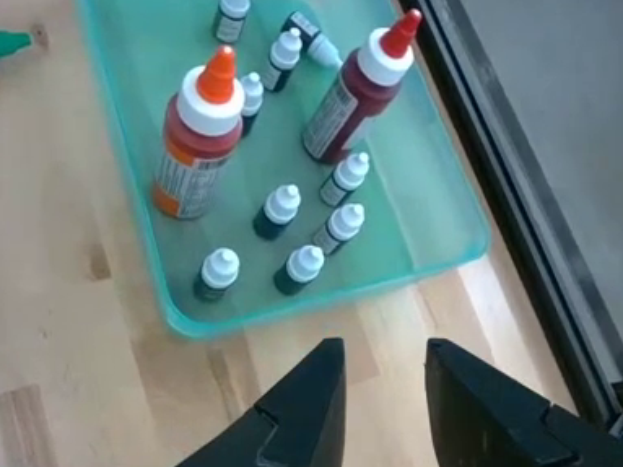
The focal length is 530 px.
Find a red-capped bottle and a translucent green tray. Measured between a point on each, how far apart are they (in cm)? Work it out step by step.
Red-capped bottle: pixel (368, 82), depth: about 28.9 cm
Translucent green tray: pixel (147, 25), depth: about 33.9 cm
Difference across the image: about 15.1 cm
Depth difference = 33.9 - 28.9 = 5.0 cm
Straight-line distance = sqrt(difference across the image^2 + depth difference^2) = sqrt(15.1^2 + 5.0^2) = 15.9 cm
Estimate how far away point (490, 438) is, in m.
0.08
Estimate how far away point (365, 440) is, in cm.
30.5
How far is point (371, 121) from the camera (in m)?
0.32
